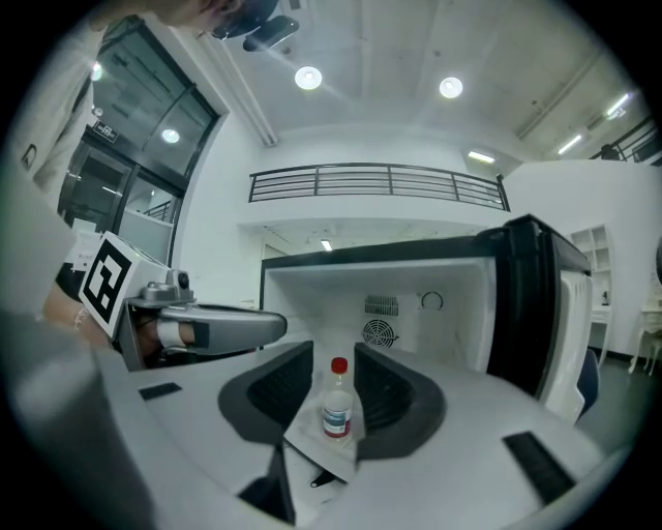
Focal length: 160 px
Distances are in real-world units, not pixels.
The distance separating the spot at pixel [407, 167] and the spot at pixel [361, 178] is roughly 3.6 ft.
From where the picture was taken, the spot at pixel [279, 142] is about 11.1 ft away.
The spot at pixel [417, 202] appears at a camera distance of 8.8 ft.
By my estimate, the spot at pixel [407, 167] is 9.6 ft from the camera.
Between the spot at pixel [464, 160] and the spot at pixel [330, 317], the one that comes first in depth is the spot at pixel [330, 317].
From where the picture was taken, the spot at pixel [361, 178] is about 9.9 ft away.
Relative to the camera, the spot at pixel [290, 165] sits at a depth of 10.5 ft.
